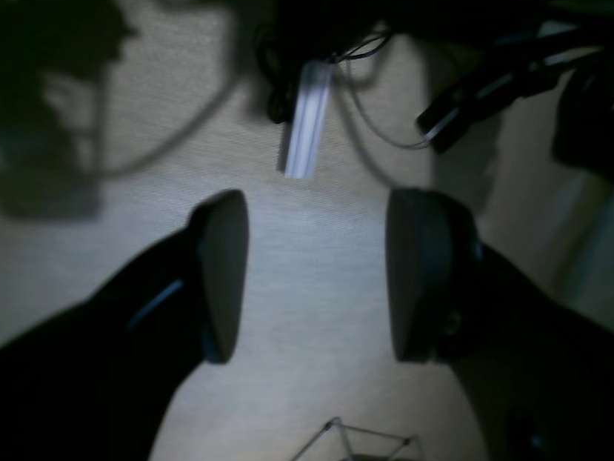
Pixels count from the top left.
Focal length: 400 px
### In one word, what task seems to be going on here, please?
Grasping

### Distance between the surface at 371,227 and the surface at 276,297 please
I need it in inches.
2.9 in.

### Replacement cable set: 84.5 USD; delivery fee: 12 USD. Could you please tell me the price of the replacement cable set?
84.5 USD

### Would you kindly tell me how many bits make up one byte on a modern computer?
Eight bits

### Where along the depth axis is the aluminium bar at 305,118, counting from the camera? I need it in inches.
7.9 in.

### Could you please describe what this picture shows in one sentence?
A dim, slightly blurry view past two dark gripper fingers shows a pale surface with a shiny ridged silvery strip, some thin dark cables and a thin wire-like frame near the bottom edge.

### What's the camera depth reading for the surface at 133,96? I need it in inches.
7.1 in.

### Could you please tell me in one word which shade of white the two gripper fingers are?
Black

